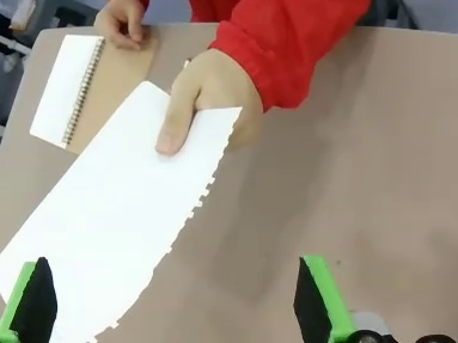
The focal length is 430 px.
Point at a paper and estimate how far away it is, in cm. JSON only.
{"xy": [57, 103], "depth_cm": 78.6}
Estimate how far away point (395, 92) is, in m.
0.41
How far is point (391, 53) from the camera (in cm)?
41.7
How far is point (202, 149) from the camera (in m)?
0.32
